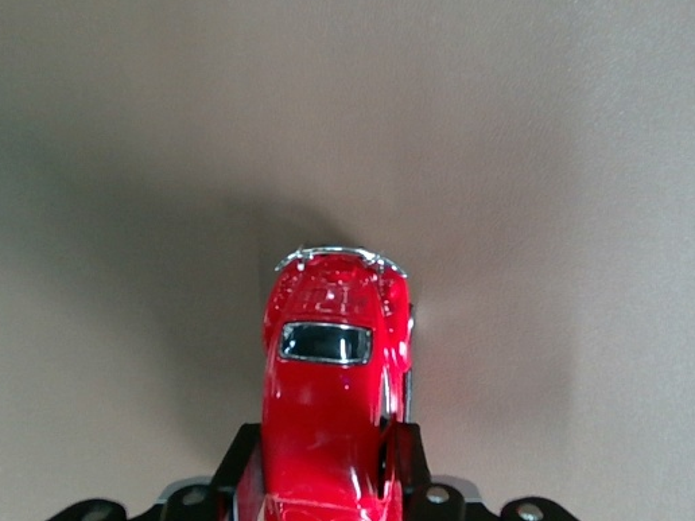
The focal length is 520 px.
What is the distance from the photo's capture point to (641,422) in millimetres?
151

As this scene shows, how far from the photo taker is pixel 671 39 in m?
0.13

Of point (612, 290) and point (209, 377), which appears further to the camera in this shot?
point (209, 377)

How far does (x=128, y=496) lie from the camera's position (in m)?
0.22

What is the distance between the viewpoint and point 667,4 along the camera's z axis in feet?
0.42

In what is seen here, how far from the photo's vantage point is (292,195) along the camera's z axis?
16.8 centimetres

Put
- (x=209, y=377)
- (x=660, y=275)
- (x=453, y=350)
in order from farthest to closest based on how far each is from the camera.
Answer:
(x=209, y=377) → (x=453, y=350) → (x=660, y=275)

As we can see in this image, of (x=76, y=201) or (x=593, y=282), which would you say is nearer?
(x=593, y=282)

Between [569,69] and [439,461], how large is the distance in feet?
0.41

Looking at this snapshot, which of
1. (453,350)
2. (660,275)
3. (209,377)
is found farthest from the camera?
(209,377)

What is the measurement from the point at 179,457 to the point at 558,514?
14.8 cm

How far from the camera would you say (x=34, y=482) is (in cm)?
23.0

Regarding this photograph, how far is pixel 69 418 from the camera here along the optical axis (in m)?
0.22

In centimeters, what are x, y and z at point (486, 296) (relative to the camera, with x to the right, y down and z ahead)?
(4.2, 1.1, 15.7)

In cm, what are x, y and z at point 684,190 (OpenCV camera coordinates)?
(9.0, -1.9, 13.6)

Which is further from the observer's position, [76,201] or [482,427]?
[76,201]

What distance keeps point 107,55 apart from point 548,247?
0.514ft

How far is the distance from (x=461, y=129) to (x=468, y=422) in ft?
0.30

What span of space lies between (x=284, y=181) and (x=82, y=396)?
12.6cm

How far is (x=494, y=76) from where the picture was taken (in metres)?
0.14

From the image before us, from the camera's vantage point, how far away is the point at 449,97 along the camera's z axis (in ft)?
0.49

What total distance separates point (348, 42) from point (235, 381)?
12.1cm

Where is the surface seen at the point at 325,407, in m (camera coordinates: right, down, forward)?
(-0.006, 0.039, 0.139)
